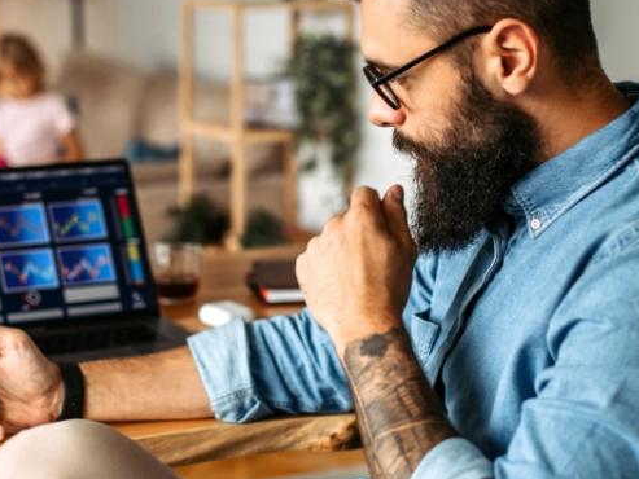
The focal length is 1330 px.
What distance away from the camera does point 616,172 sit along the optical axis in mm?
1307

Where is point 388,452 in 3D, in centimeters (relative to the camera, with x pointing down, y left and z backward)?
(20, -6, -124)

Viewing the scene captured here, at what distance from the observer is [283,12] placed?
220 inches

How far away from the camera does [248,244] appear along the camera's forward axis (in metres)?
4.79

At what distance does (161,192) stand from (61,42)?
2.78m

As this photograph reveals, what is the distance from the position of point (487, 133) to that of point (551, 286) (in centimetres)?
17

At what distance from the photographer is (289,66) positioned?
476cm

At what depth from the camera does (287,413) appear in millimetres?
1594

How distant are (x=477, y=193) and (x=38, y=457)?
0.51 m

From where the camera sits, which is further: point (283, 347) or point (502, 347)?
point (283, 347)

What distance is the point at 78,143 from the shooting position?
5.51 m

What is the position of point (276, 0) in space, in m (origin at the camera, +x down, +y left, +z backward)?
(-0.85, 0.15, -4.77)

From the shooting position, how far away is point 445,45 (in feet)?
4.33

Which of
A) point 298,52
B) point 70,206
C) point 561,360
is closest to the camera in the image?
point 561,360

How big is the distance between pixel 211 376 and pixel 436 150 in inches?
15.7

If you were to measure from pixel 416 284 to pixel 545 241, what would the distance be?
262mm

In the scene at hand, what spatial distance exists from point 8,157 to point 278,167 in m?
1.11

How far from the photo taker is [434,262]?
1.54 meters

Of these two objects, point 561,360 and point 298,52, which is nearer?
point 561,360

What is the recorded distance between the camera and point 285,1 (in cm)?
477

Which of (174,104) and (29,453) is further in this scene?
(174,104)

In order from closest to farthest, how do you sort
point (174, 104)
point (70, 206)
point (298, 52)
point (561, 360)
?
point (561, 360) → point (70, 206) → point (298, 52) → point (174, 104)

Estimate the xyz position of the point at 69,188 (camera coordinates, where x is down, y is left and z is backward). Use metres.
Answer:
(-0.08, 0.37, -1.94)
